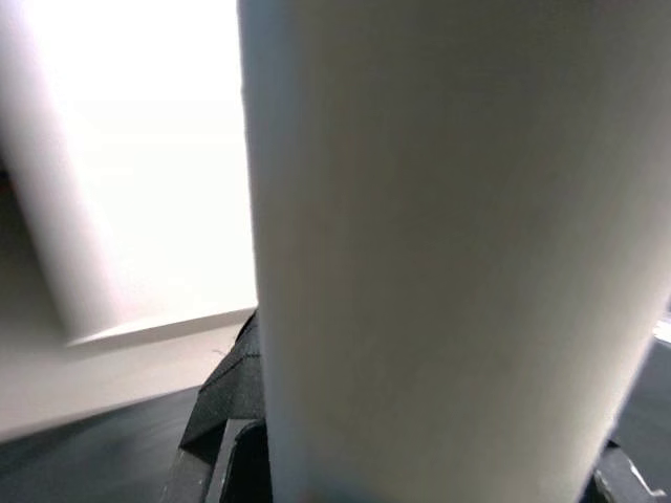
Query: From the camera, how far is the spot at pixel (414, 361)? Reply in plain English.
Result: Looking through the camera, the spot at pixel (414, 361) is about 6.8 centimeters away.
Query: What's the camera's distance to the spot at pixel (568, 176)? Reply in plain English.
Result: The range from the camera to the spot at pixel (568, 176) is 5.6 centimeters.
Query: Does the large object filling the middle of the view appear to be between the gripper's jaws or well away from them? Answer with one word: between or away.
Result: Between
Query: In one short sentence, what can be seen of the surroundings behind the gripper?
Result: There is a very bright white area at the left, with a pale surface and a dark grey area below it.
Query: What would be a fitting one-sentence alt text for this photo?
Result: A blurry close-up of a plain, pale greyish object blocking most of the view, with black gripper parts at the bottom and a bright white area on the left.
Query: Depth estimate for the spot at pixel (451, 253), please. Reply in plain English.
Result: The range from the camera to the spot at pixel (451, 253) is 6.1 centimeters.
